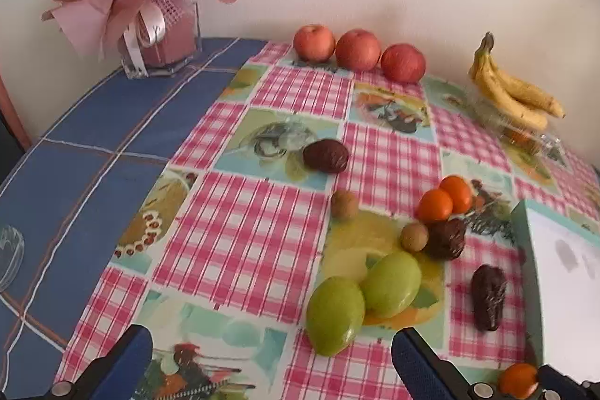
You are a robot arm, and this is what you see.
Which is farther away in this picture, the bouquet at pixel <130, 15> or the green fruit at pixel <336, 309>? The bouquet
Give the 3D distance separating the green fruit at pixel <336, 309> and the bouquet at pixel <130, 15>. Roughly is fine. 40 cm
How long is the green fruit at pixel <336, 309> at its longest point? Roughly is fine. 5 cm
